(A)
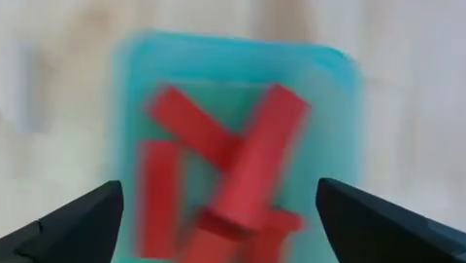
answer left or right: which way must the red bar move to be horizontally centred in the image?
right

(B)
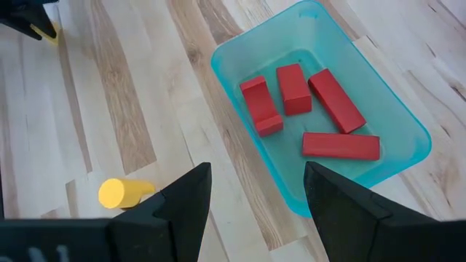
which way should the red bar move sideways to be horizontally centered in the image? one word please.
left

